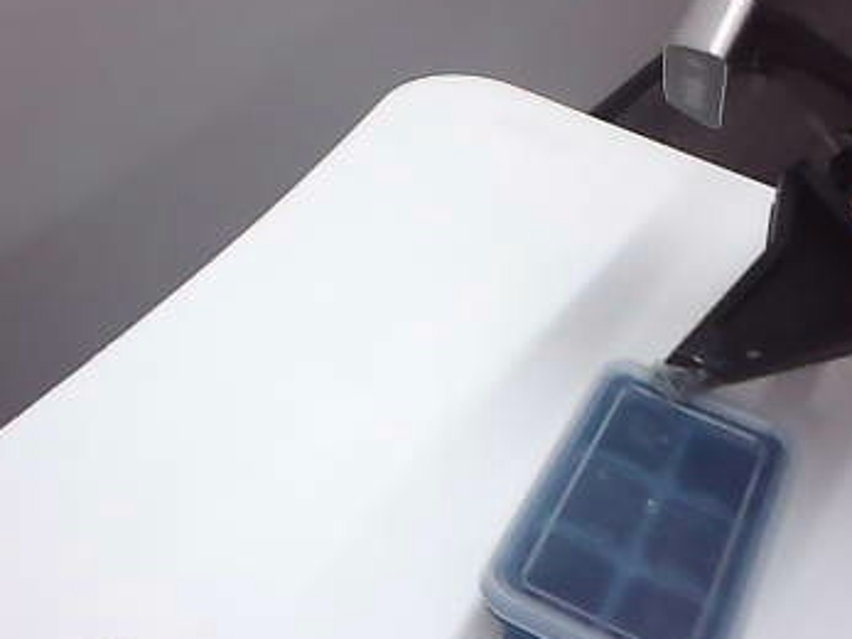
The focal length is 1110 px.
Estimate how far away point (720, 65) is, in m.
0.357
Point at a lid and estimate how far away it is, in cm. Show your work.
Position in the image: (646, 502)
Edge pixels: (536, 481), (744, 593)
Apparent size = √((744 - 536)² + (593 - 481)²) = 236 px
Physical size ≈ 6.6 cm
Depth = focal length · physical size / apparent size = 1110 · 6.6 / 236 = 31.0 cm
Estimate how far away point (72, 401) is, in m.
0.399
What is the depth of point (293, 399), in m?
0.410
